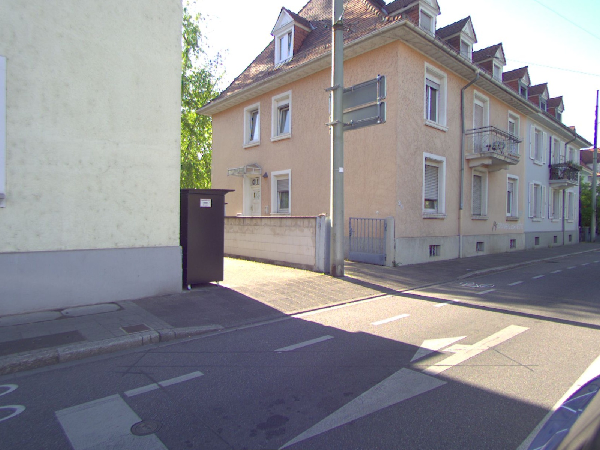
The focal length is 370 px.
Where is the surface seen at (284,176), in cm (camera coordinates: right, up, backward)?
(-71, 209, -1655)

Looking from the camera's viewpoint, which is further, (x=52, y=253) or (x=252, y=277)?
(x=252, y=277)

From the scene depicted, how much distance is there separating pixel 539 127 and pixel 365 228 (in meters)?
16.6

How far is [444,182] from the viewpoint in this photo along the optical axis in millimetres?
14688

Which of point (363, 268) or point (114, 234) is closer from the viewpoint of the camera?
point (114, 234)

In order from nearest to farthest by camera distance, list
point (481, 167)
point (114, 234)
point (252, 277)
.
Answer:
point (114, 234), point (252, 277), point (481, 167)

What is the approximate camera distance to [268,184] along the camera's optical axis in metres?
17.1

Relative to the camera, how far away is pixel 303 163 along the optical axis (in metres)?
15.4

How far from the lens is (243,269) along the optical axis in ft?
32.7

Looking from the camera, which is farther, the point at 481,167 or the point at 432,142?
the point at 481,167

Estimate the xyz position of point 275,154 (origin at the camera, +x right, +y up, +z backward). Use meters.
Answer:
(-1.11, 3.05, -16.67)

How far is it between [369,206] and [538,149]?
15.9m

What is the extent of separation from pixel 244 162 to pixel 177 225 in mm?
11799

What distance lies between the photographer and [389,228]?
40.2 feet

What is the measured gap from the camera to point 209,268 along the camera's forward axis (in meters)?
7.61

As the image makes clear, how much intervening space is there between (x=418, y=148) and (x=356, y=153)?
2.11 m

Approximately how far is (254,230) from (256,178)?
6.46 meters

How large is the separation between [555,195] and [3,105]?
28.4 metres

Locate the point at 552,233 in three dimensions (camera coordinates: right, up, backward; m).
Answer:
(15.75, -0.48, -24.56)

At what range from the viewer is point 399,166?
490 inches

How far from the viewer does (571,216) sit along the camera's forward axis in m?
27.8

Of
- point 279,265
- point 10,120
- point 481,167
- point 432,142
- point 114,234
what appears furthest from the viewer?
point 481,167

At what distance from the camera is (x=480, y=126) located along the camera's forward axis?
1546 cm
